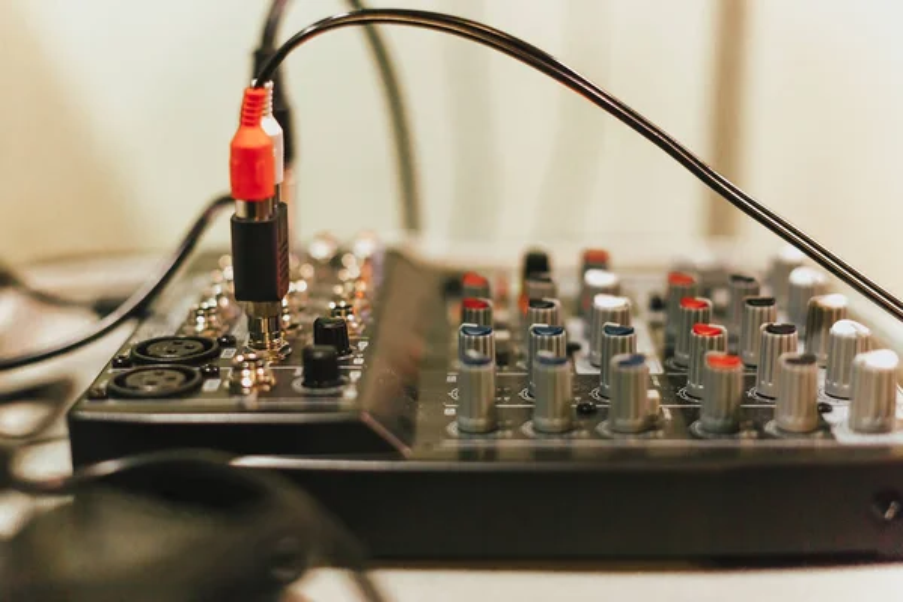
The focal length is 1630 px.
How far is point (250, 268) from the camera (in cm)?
37.8
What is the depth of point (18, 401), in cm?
44.5
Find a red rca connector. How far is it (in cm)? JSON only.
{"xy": [252, 151], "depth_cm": 37.0}
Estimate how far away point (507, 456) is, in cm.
35.9
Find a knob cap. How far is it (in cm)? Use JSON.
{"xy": [875, 392], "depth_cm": 36.8}
